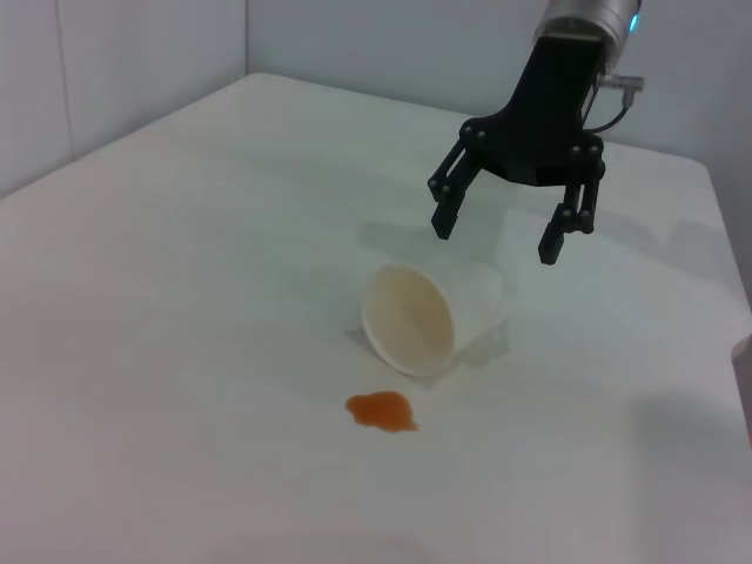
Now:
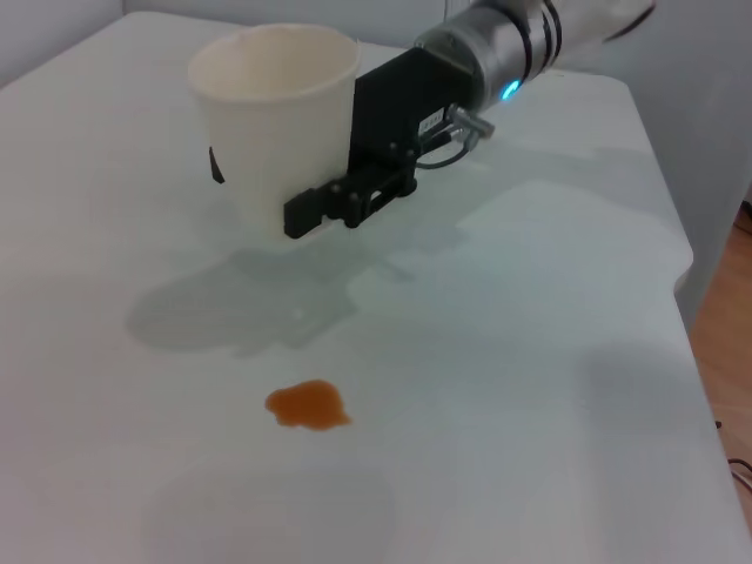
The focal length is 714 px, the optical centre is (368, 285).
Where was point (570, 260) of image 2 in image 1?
[633, 317]
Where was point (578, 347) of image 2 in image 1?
[633, 392]
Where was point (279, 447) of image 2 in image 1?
[354, 441]
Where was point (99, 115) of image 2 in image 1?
[221, 157]
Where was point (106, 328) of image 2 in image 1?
[216, 329]
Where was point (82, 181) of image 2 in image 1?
[204, 210]
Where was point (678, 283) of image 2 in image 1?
[737, 349]
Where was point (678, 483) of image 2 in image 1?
[713, 518]
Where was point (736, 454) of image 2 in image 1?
out of view
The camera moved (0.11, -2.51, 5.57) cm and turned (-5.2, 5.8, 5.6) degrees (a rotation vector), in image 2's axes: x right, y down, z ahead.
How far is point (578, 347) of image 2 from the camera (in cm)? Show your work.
In image 1: (633, 392)
Lens distortion: small
With the camera's turn undone = (633, 392) rotated by (5.2, -5.8, -5.6) degrees = (557, 302)
Disparity in y = 302 − 347 = -45 px
Pixels from centre = 302 − 285 = 17 px
Depth = (focal length × move down − pixels from centre × move ahead) / disparity = (714 × (-2.51) − 17 × 5.57) / (-45) = (-1792.14 − 94.69) / (-45) = -1886.83 / (-45) = 41.9 cm
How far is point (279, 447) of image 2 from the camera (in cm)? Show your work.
In image 1: (354, 441)
Lens distortion: small
With the camera's turn undone = (354, 441) rotated by (5.2, -5.8, -5.6) degrees = (294, 379)
Disparity in y = 379 − 447 = -68 px
Pixels from centre = 379 − 285 = 94 px
Depth = (focal length × move down − pixels from centre × move ahead) / disparity = (714 × (-2.51) − 94 × 5.57) / (-68) = (-1792.14 − 523.58) / (-68) = -2315.72 / (-68) = 34.1 cm
